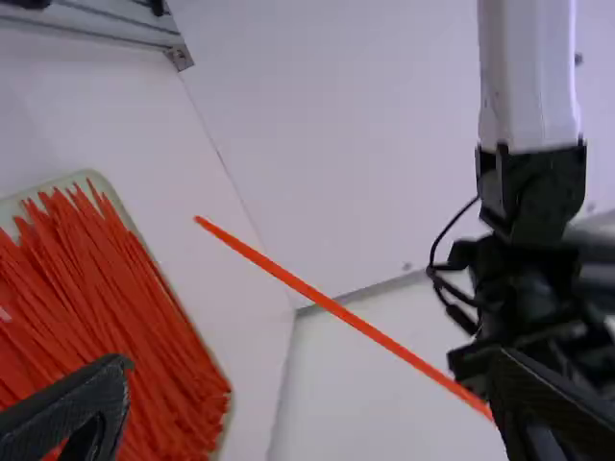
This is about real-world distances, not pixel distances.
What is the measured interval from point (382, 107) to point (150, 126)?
450 mm

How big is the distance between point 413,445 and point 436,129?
1.933 feet

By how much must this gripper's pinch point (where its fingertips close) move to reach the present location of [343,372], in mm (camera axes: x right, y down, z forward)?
(68, 238, 653)

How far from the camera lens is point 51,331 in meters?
0.311

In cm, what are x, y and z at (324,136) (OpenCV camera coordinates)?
(3.3, -20.9, 80.3)

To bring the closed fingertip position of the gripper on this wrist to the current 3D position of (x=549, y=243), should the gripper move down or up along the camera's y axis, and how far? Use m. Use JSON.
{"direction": "up", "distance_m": 0.029}

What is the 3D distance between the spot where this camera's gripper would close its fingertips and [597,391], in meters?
0.235

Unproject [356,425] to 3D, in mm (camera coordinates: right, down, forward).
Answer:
(80, 318, 623)

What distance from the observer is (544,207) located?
26.9 cm

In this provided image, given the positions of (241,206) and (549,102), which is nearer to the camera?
(549,102)

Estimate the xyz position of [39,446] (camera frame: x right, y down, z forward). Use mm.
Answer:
(-47, 37, 65)

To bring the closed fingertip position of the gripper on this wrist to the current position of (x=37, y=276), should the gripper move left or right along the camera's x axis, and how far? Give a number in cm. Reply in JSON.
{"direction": "left", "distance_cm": 23.3}

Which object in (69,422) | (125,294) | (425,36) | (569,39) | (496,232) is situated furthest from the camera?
(425,36)

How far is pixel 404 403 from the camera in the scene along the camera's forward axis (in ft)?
2.063

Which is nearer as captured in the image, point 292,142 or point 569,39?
point 569,39

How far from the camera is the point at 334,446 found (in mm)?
603

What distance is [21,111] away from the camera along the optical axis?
37.1 centimetres

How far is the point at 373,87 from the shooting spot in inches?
29.90

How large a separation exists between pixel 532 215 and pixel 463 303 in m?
0.090

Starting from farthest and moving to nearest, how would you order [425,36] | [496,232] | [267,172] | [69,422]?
[267,172]
[425,36]
[496,232]
[69,422]

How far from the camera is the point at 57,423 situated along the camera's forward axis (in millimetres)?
69

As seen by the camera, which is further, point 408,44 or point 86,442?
point 408,44

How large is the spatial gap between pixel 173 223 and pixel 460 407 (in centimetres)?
52.7

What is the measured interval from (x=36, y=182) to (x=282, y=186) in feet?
1.757

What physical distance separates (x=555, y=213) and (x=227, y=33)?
2.282 feet

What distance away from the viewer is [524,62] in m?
0.251

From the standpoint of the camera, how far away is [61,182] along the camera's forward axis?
1.270 feet
